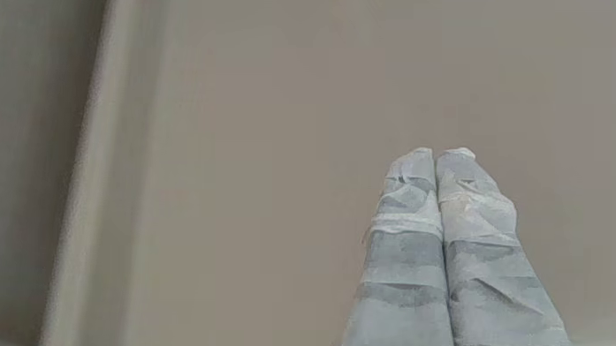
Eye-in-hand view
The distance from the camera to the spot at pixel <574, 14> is 28cm.
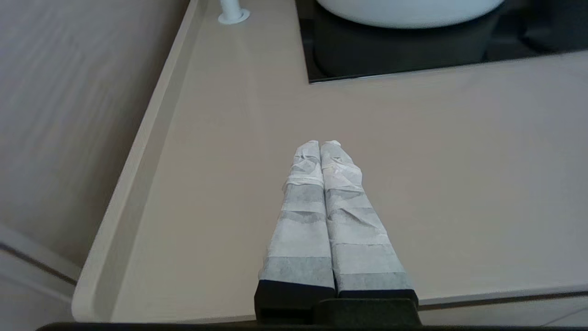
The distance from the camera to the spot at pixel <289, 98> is 38cm.
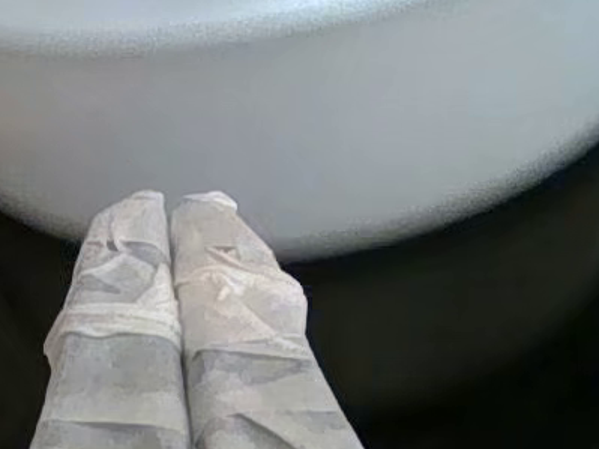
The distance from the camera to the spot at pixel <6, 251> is 34cm.
